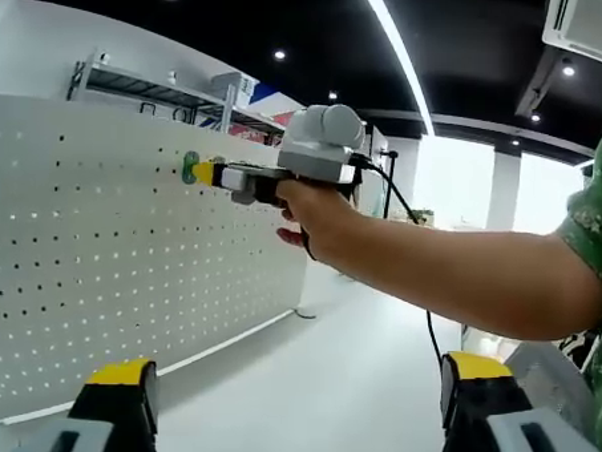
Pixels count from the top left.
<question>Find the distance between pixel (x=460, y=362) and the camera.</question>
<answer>9 cm</answer>
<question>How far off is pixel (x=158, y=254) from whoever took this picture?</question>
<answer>33 cm</answer>
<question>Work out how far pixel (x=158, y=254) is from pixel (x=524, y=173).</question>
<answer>639 cm</answer>
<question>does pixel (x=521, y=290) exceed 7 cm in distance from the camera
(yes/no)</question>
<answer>yes</answer>
